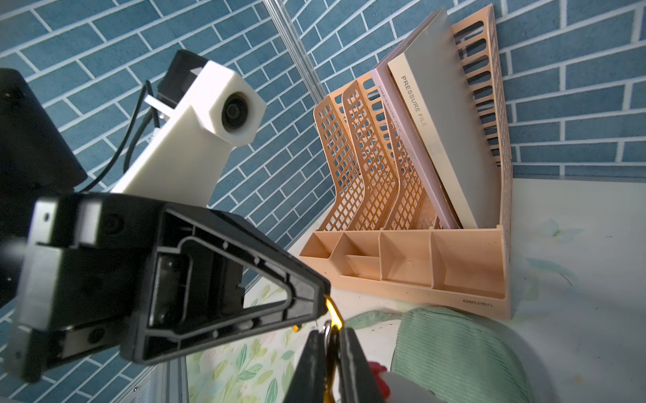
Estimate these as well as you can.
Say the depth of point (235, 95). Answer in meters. Measured from the camera, point (235, 95) is 0.12 metres away.
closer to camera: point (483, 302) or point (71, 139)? When point (483, 302) and point (71, 139) are compared by distance to the camera, the closer is point (483, 302).
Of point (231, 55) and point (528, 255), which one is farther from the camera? Of the two, point (528, 255) and point (231, 55), the farther is point (231, 55).
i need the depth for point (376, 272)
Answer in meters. The picture puts point (376, 272) at a depth of 0.40 metres.
